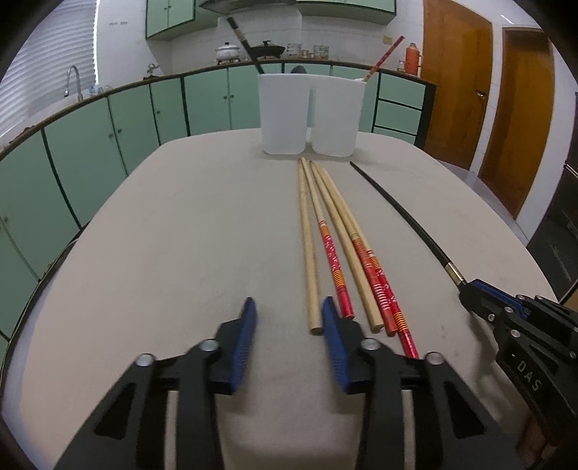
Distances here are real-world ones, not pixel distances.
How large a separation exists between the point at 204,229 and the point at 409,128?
183.7cm

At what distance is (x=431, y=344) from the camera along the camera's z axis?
0.107 m

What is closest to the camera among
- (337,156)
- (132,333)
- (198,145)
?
(132,333)

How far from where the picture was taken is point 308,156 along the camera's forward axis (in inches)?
12.05

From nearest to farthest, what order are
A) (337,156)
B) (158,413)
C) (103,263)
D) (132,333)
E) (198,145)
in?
1. (158,413)
2. (132,333)
3. (103,263)
4. (337,156)
5. (198,145)

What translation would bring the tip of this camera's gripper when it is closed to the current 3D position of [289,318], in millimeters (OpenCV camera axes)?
(0, 8, -6)

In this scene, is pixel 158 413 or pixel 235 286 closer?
pixel 158 413

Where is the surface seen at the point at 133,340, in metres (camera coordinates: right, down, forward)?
(-0.098, 0.060, 0.105)

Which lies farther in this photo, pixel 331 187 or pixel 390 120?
pixel 390 120

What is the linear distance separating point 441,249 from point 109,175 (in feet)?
5.263

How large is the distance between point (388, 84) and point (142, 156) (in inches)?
74.79

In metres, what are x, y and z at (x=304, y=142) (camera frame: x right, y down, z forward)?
(0.023, -0.154, 0.305)

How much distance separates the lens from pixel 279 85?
0.230 metres

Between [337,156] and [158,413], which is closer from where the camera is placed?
[158,413]

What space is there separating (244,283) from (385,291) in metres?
0.093

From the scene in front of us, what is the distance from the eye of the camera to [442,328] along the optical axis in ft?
0.374

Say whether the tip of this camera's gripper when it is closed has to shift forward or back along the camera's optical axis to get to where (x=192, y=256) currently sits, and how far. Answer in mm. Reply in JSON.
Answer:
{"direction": "forward", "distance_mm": 28}

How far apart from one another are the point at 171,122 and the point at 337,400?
208.9 cm

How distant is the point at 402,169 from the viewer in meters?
0.295

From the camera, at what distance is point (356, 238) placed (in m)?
0.169

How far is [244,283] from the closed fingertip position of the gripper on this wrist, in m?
0.033

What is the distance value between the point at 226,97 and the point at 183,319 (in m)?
1.962

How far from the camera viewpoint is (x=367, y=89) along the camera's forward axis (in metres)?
1.273

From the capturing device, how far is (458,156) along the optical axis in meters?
1.823

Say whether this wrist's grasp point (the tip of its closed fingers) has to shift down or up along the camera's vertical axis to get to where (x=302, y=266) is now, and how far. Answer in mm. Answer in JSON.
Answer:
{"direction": "up", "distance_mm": 21}

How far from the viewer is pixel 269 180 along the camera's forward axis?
24.6 cm

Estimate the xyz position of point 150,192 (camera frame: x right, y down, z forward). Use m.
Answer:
(-0.175, -0.067, 0.235)
